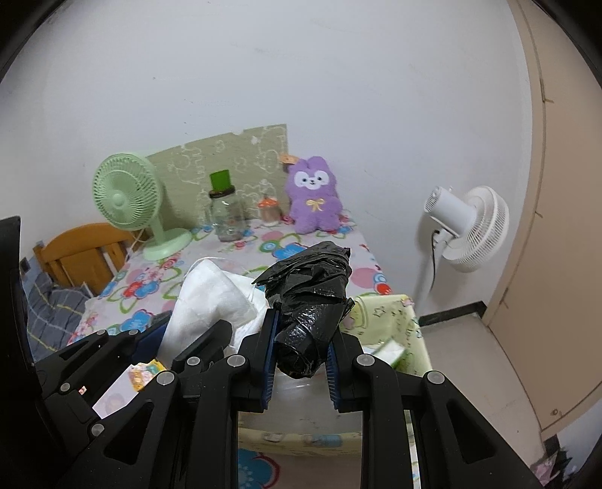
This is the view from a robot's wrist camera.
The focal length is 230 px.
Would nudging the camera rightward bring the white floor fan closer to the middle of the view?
yes
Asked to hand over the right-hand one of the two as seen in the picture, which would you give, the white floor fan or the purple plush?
the white floor fan
